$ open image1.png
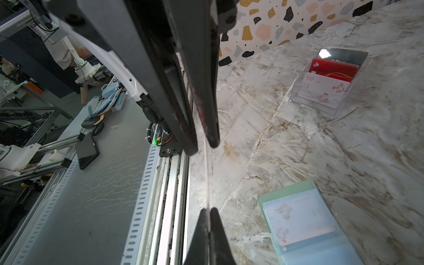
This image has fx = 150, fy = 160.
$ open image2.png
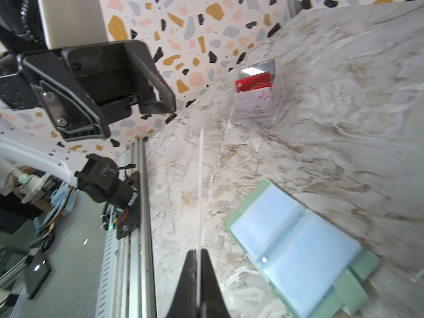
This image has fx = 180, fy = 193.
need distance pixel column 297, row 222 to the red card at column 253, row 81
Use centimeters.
Approx. 29.4 centimetres.

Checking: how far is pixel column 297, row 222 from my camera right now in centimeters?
Approx. 24.8 centimetres.

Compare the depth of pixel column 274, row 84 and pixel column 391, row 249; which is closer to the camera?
Pixel column 391, row 249.

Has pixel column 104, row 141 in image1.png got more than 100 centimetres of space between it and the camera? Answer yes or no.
No.

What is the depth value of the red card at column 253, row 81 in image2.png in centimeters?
Approx. 41.0 centimetres.

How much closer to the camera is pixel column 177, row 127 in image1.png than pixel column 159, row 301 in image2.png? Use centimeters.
21.1 centimetres.

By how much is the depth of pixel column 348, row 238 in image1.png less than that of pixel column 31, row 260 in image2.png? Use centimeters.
33.8 centimetres.

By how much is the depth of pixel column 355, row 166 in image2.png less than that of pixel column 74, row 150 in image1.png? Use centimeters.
34.4 centimetres.

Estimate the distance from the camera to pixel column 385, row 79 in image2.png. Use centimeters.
Approx. 31.9 centimetres.

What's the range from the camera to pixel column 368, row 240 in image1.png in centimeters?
Approx. 21.9 centimetres.

